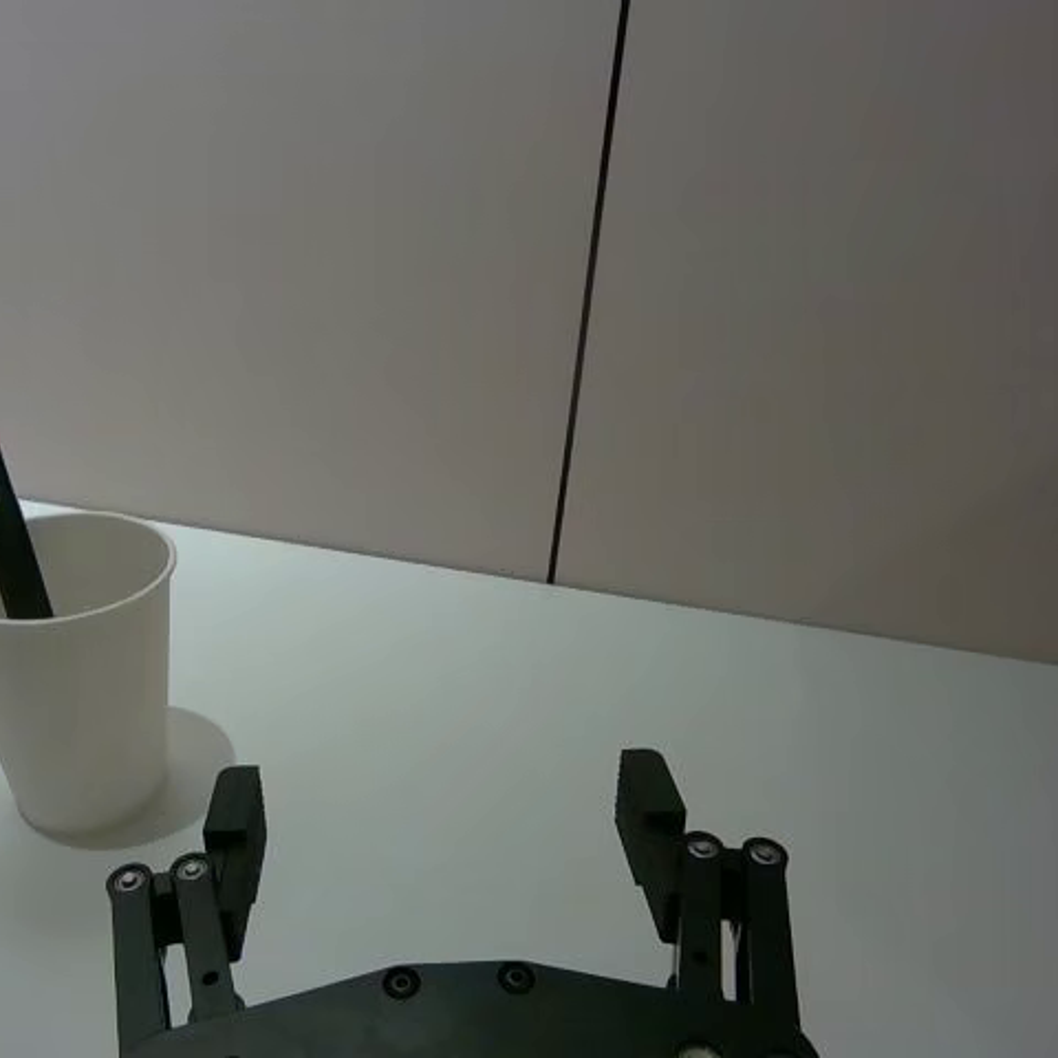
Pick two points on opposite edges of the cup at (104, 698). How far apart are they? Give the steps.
True size: about 13.0 cm
Edge pixels: (31, 519), (146, 801)
Size in pixels = sqrt((146 - 31)^2 + (801 - 519)^2) = 305 px
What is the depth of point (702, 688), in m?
0.47
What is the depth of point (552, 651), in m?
0.50
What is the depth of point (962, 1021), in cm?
31.6
